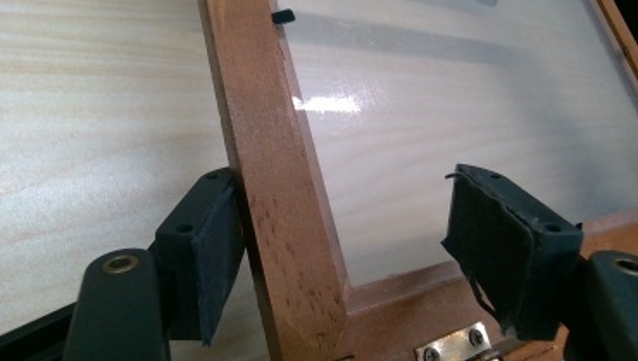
Prompt: What's the straight distance from point (207, 7) over to point (604, 82) (cm)? Digits only.
Response: 39.4

Prompt: How far does point (533, 26) lie from the point of view of this shot (cm)? Digits only.
Response: 33.5

Prompt: Say whether point (488, 202) is located less than 4.5 cm from the camera that shot this.
Response: nope

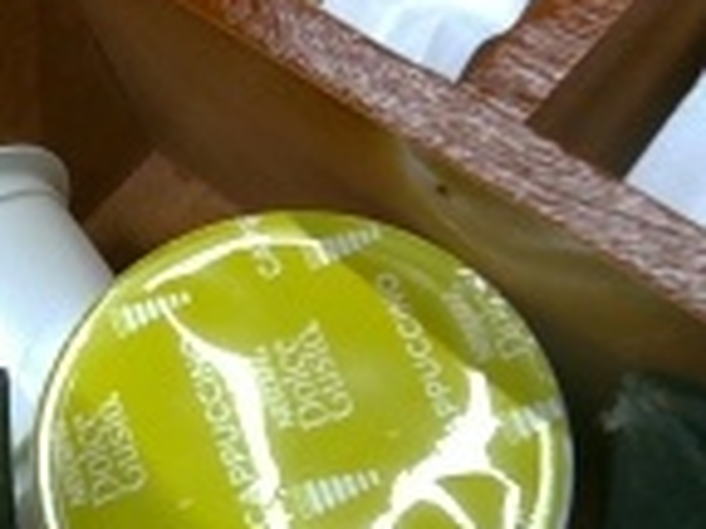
Prompt: What's the straight distance from point (669, 22) over to point (105, 335) (cm)? Digits only.
Response: 6.5

Prompt: How far does point (600, 188) lie from the point of view of this shot (cm)? Digits only.
Response: 9.9

Prompt: Say whether point (340, 389) is located less than 4 cm from the camera that shot this.
Response: nope

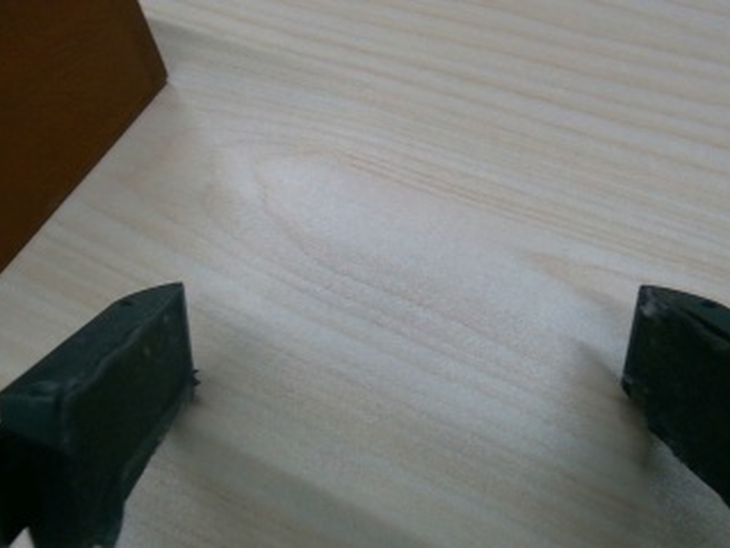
Prompt: What's the straight distance from point (83, 380) over to point (240, 101) (cm)? Digits only.
Response: 10.0

Prompt: How far does point (240, 101) lie from the point of view of this shot (cm)? Digits only.
Response: 13.7

Prompt: Say whether point (528, 377) is located less than 20 cm from the camera that shot this.
Response: yep

